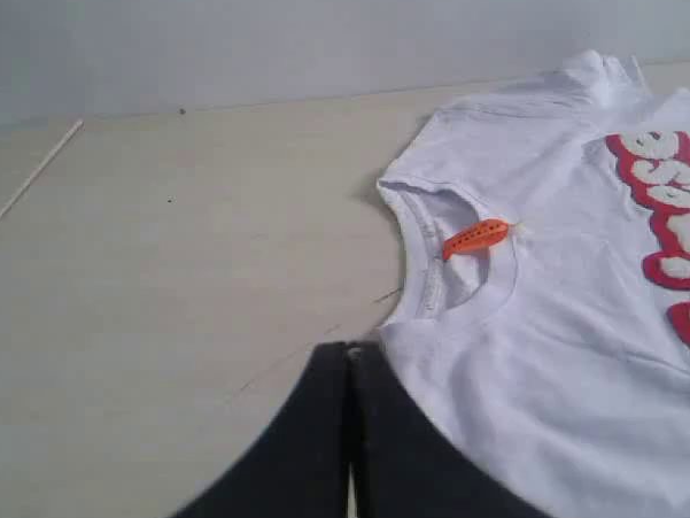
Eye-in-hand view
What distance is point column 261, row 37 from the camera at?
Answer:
0.625 m
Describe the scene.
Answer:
A white T-shirt with puffy red and white lettering lies on a pale, flat surface, with a small orange object at its neckline. A thin, light-coloured stick lies off to the left near a plain wall. Dark gripper parts reach in from the bottom edge.
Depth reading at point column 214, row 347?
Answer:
0.370 m
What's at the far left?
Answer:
It's a thin, light-coloured stick-like strip.
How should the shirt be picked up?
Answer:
Pinch a fold or edge of the fabric and lift slowly, taking care not to drop whatever is resting on it.
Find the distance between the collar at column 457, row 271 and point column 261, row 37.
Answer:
0.387 m
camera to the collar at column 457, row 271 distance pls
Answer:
0.392 m
